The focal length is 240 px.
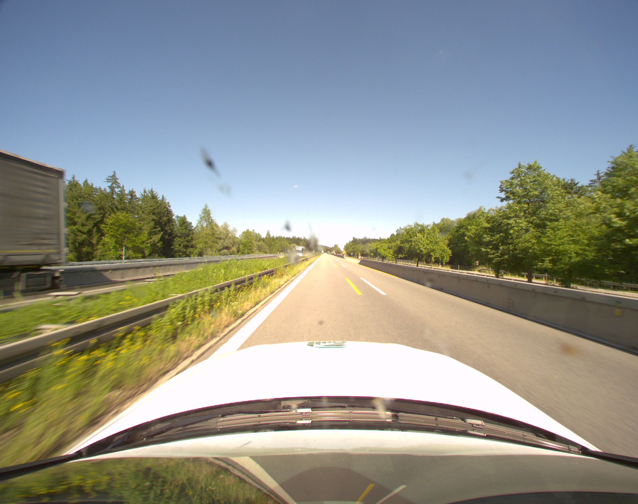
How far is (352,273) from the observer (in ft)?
60.2

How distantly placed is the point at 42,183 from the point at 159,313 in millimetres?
7011

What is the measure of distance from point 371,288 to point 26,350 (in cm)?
951

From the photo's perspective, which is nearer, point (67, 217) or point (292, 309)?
point (292, 309)

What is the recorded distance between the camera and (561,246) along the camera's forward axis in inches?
469

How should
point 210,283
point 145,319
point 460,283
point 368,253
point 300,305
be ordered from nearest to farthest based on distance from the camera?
point 145,319 → point 210,283 → point 300,305 → point 460,283 → point 368,253

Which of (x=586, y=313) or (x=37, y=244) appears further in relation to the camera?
(x=37, y=244)

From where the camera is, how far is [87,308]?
3.19 meters

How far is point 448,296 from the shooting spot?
324 inches

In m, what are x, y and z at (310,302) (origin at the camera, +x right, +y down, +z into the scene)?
(-0.42, 1.61, 7.54)

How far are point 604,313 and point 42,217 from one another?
43.6 feet

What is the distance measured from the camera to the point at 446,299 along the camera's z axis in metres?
7.65

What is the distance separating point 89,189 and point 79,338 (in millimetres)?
8660

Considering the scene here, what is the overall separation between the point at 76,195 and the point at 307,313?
8609 mm

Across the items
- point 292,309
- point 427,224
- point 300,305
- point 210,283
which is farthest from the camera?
point 427,224

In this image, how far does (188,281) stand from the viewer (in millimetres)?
5296

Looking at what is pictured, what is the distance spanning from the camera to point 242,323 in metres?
5.31

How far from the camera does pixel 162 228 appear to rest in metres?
62.6

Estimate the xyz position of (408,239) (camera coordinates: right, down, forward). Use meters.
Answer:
(10.85, -1.45, 30.42)

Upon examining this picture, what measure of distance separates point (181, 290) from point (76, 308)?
144 cm

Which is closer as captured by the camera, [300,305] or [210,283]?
[210,283]

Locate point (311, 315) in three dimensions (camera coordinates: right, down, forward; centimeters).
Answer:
(-31, 158, 588)

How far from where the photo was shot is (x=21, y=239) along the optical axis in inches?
253
